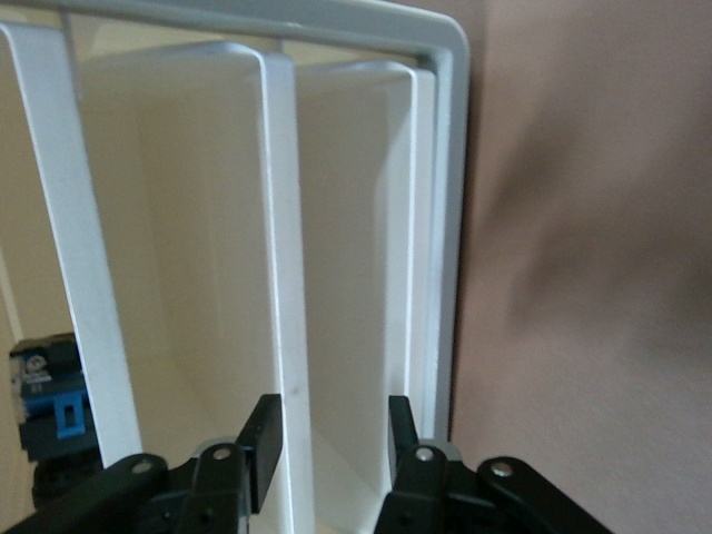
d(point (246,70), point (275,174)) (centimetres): 3.9
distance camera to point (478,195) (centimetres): 19.9
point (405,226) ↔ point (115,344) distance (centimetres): 12.7
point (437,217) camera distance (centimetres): 19.7
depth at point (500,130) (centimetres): 18.5
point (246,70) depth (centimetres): 15.0
